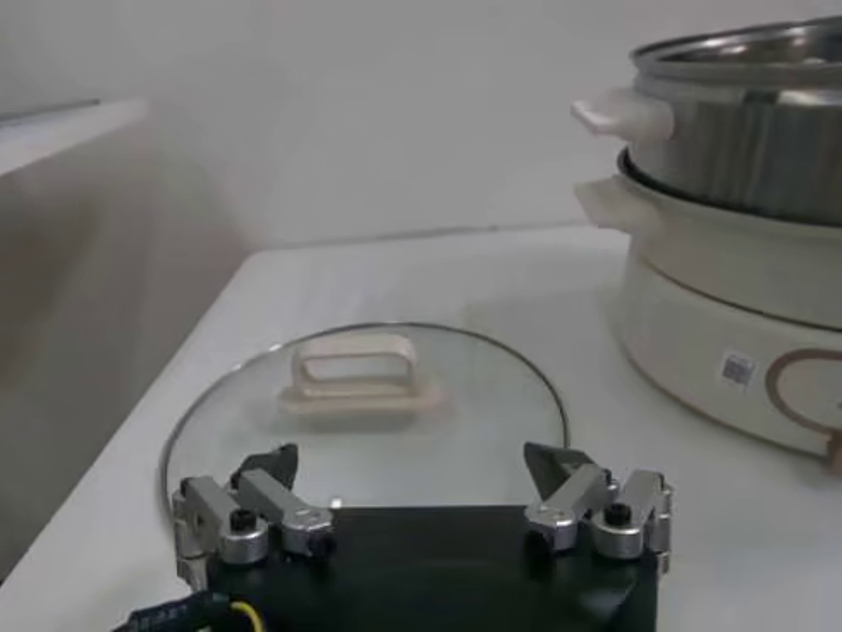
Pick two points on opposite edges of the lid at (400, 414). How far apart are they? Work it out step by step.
True size ≈ 28.8 cm
Edge pixels: (186, 414), (564, 414)
Size in the image = 564 - 186 = 378 px
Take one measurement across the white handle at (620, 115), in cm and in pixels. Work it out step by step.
True size ≈ 6.1 cm
Edge pixels: (573, 115), (672, 115)
Size in the image = 672 - 573 = 99 px
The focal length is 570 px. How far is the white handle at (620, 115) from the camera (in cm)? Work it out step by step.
Distance = focal length * true size / size in the image = 570 * 6.1 / 99 = 35.1 cm
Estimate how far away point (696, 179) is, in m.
0.321
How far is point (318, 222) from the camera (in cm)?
74.1
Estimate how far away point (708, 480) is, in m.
0.334
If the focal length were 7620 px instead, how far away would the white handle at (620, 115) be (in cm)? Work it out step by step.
Distance = focal length * true size / size in the image = 7620 * 6.1 / 99 = 469.5 cm
